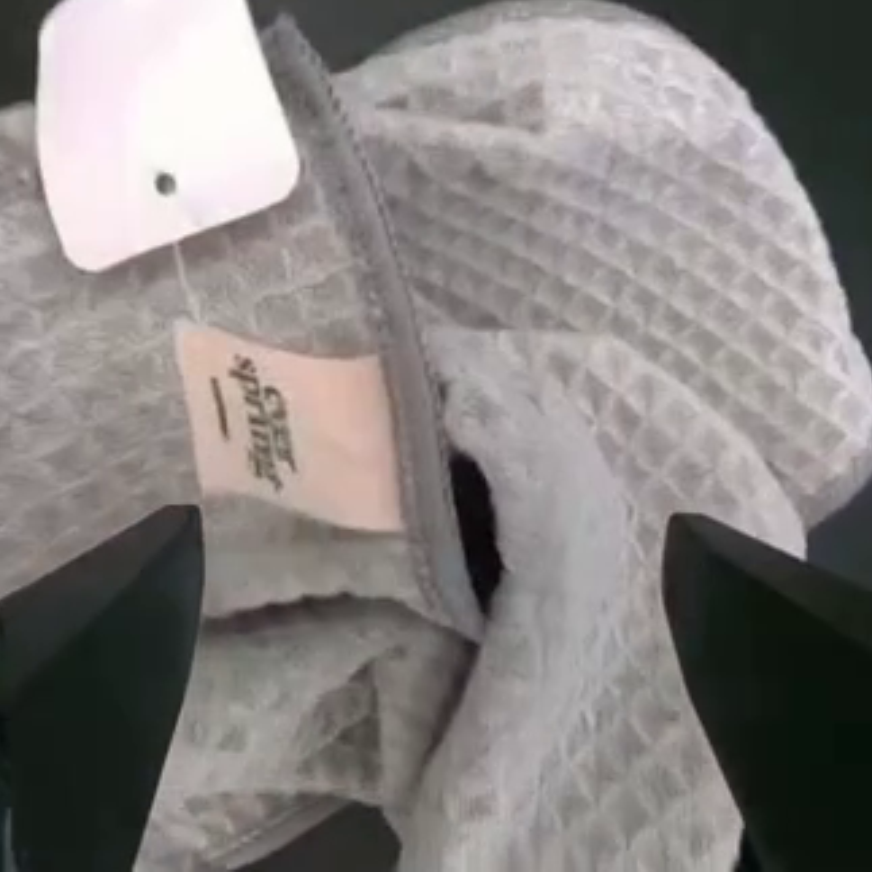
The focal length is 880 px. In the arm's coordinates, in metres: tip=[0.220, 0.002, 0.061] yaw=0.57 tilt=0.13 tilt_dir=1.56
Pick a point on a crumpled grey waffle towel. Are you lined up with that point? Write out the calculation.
Crumpled grey waffle towel: pixel (384, 306)
Where the gripper would land: (433, 515)
Gap right in the picture ≈ -0.007 m
Gap up in the picture ≈ 0.027 m
Picture right, in the arm's axes = (cos(yaw), sin(yaw)) = (cos(0.57), sin(0.57)) = (0.842, 0.540)
Picture up, in the arm's axes = (-sin(yaw), cos(yaw)) = (-0.540, 0.842)
Move = gap right × picture right + gap up × picture up = -0.007 × (0.842, 0.540) + 0.027 × (-0.540, 0.842) = (-0.020, 0.019) m
Goal = tip + move = (0.220, 0.002) + (-0.020, 0.019) = (0.200, 0.021) m
Length of the move = √((-0.020)² + 0.019²) = 0.028 m
Lined up (within 0.02 m)? 0.028 ≥ 0.02, so no
